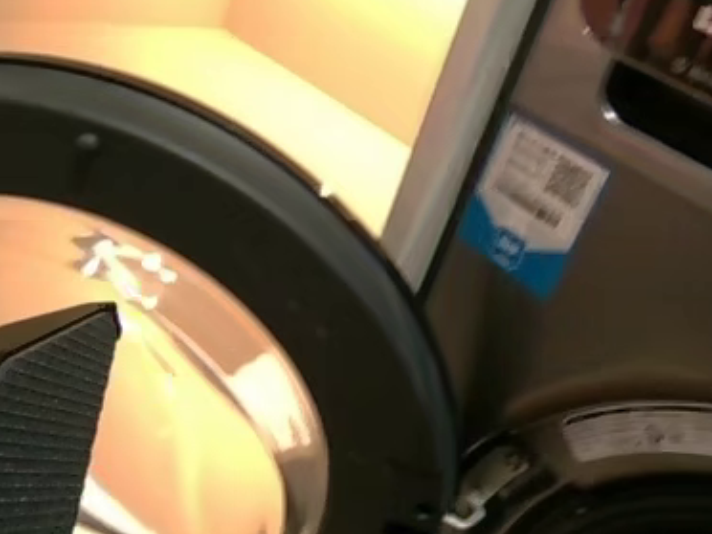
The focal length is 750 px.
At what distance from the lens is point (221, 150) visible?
0.330m

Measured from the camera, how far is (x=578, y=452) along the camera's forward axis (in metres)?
0.393

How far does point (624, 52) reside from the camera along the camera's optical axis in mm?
321

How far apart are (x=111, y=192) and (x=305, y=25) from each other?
2.661 ft

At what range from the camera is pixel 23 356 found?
8.4cm

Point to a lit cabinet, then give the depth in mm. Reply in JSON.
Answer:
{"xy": [222, 4], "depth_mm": 1159}

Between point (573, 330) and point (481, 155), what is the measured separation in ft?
0.320

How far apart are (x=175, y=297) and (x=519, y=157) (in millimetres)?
177

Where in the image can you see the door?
(125, 368)

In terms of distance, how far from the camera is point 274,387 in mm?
365

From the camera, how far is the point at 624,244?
1.110 feet

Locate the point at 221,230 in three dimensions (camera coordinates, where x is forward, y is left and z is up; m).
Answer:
(0.333, 0.059, 0.016)

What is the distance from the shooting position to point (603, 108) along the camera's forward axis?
333 millimetres

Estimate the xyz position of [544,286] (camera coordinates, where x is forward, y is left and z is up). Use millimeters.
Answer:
(371, -93, -9)

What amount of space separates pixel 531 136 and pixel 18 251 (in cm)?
24.6

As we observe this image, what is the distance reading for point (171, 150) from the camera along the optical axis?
0.321 metres
